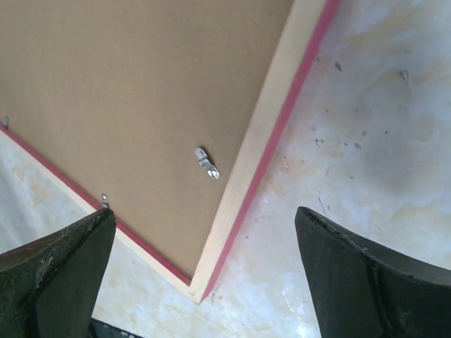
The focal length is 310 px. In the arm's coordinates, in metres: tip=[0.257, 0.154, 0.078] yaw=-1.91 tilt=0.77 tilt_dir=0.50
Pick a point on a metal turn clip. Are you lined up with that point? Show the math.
Metal turn clip: at (208, 163)
Where the gripper would land, going straight down: (262, 174)
Gap right in the picture: about -0.045 m
Gap up in the picture: about -0.003 m
Picture right, in the arm's axes = (cos(yaw), sin(yaw)) = (cos(-1.91), sin(-1.91)) = (-0.333, -0.943)
Picture up, in the arm's axes = (-sin(yaw), cos(yaw)) = (0.943, -0.333)
Move = gap right * picture right + gap up * picture up = -0.045 * (-0.333, -0.943) + (-0.003) * (0.943, -0.333) = (0.012, 0.043) m
Target = tip + move = (0.257, 0.154) + (0.012, 0.043) = (0.269, 0.197) m
Length of the move = sqrt(0.012^2 + 0.043^2) = 0.045 m
Lined up (within 0.02 m)? 0.045 >= 0.02, so no
